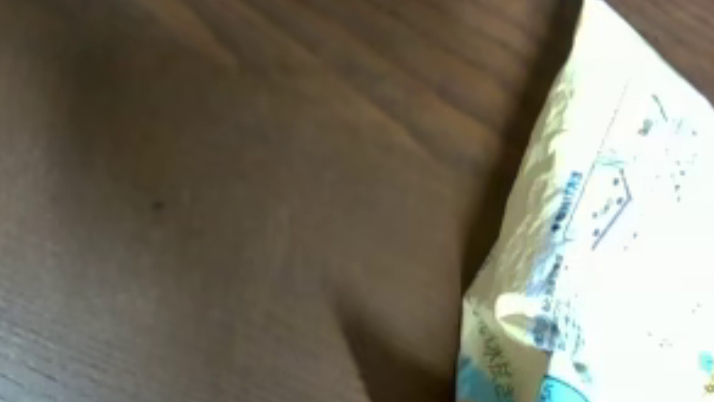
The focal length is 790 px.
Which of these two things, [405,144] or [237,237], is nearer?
[237,237]

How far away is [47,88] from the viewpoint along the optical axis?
0.247 metres

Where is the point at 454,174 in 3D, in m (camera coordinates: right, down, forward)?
(0.034, -0.010, 0.296)

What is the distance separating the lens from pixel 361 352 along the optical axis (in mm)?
281

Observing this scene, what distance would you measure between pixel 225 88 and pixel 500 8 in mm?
109

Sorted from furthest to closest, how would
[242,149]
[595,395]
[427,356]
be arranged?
1. [427,356]
2. [242,149]
3. [595,395]

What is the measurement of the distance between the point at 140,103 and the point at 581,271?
0.148 m

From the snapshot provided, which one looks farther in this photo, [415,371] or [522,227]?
[415,371]

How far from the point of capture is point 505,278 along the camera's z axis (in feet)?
0.811

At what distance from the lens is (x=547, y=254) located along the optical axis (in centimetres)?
24.4

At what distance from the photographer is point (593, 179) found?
25.4cm

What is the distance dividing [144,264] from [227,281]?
0.029 m

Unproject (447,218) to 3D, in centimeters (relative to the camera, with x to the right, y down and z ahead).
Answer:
(3.1, 0.6, 29.4)

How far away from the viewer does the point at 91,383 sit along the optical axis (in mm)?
248

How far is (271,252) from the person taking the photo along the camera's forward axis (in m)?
0.271

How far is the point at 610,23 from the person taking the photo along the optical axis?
27.7 cm

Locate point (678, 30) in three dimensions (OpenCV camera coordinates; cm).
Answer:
(12.3, -6.7, 33.1)

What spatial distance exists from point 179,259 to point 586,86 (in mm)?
142

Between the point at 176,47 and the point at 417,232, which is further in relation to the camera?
the point at 417,232

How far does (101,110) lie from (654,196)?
0.178 m

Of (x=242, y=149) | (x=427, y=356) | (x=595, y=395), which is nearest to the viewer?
(x=595, y=395)

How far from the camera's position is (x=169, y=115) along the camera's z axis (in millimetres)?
261

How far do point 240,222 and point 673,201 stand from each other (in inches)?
5.43
